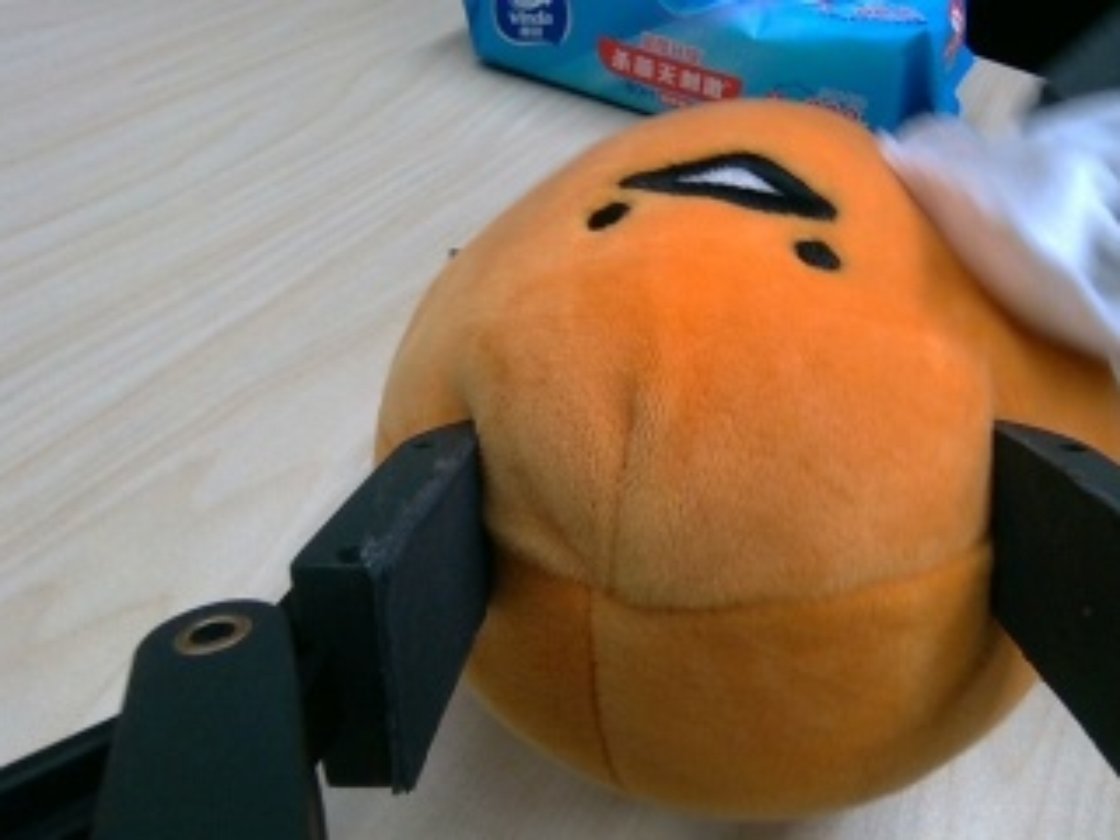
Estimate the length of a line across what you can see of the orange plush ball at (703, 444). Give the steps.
Real span ≈ 9.1 cm
Edge pixels: (487, 231), (990, 727)
Span in the image = sqrt((990 - 487)^2 + (727 - 231)^2) = 706 px
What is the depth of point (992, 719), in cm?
9.6
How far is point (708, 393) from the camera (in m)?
0.08
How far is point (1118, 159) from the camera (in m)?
0.10
